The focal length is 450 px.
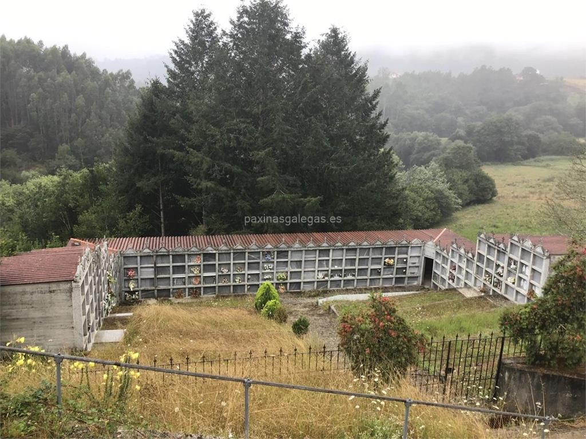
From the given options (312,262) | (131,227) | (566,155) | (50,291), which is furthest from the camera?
(566,155)

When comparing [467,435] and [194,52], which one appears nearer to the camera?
[467,435]

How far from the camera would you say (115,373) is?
6.97m

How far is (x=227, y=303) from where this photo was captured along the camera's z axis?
1700cm

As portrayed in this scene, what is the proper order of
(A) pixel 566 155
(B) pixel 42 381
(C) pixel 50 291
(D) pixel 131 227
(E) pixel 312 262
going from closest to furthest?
1. (B) pixel 42 381
2. (C) pixel 50 291
3. (E) pixel 312 262
4. (D) pixel 131 227
5. (A) pixel 566 155

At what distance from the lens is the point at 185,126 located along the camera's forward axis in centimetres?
2455

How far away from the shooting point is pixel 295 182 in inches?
910

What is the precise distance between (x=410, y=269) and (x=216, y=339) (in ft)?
37.6

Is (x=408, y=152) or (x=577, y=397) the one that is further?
(x=408, y=152)

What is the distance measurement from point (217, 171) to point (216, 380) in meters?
16.2

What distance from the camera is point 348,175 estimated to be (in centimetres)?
2395

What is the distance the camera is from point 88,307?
1149cm

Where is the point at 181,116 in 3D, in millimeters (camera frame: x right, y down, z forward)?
(-6197, -5721, 24906)

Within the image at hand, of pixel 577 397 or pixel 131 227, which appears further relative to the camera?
pixel 131 227

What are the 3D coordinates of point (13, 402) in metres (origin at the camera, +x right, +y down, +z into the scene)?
(-3.43, 2.25, 5.52)

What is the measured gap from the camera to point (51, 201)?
26.0 m

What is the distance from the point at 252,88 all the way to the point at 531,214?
24.1m

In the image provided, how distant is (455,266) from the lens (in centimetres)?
1839

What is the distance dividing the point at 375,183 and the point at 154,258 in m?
12.3

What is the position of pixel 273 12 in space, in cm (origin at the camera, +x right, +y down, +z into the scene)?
(-98, -1057, 2291)

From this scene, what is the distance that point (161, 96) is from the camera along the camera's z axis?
24969 millimetres

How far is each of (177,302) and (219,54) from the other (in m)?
12.8

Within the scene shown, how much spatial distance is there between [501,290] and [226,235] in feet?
36.1
